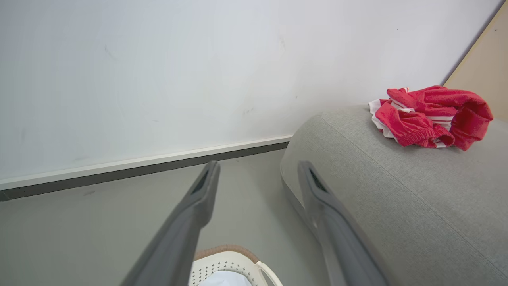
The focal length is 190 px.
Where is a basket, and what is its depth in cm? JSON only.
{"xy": [228, 257], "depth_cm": 37.9}
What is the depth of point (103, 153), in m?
0.528
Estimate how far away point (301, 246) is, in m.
0.559
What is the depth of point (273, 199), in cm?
66.7
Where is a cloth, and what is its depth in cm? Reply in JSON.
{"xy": [436, 116], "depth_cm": 37.7}
